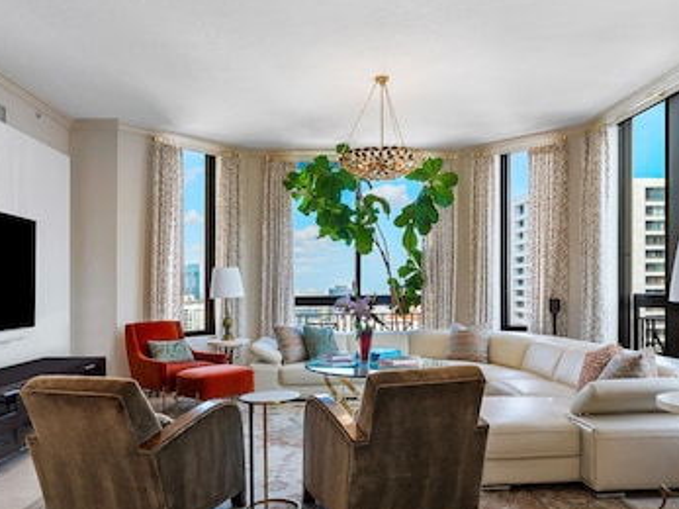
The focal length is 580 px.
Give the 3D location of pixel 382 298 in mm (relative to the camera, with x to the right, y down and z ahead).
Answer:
(561, 588, 7457)

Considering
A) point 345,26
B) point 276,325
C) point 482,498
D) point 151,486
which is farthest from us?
point 276,325

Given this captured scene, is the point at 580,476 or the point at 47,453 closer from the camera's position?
the point at 47,453

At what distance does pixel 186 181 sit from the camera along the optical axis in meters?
7.05

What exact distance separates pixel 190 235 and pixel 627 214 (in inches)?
190

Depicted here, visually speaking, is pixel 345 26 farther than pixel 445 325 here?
No

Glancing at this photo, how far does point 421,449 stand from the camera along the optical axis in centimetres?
256

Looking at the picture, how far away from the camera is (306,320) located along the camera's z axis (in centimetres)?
746

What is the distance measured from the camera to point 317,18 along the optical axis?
3893 mm

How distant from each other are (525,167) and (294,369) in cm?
363

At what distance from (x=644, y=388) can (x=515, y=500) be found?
1002 millimetres

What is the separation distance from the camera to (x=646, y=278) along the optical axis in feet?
17.6

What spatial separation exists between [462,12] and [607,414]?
2.63 meters

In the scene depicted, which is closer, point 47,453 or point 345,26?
point 47,453

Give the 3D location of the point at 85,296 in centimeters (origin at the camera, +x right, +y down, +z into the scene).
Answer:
(-265, 46, 607)

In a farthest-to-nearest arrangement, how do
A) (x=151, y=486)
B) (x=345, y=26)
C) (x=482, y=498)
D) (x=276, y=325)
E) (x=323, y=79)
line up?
(x=276, y=325) > (x=323, y=79) > (x=345, y=26) > (x=482, y=498) > (x=151, y=486)

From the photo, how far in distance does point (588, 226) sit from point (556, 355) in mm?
1449

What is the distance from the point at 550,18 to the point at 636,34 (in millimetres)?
731

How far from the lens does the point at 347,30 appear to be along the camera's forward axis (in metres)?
4.06

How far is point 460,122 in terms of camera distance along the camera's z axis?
6233 millimetres

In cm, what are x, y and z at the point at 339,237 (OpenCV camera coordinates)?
(0, -12, 461)

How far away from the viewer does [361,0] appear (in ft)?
12.0

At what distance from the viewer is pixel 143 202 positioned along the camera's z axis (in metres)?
6.49
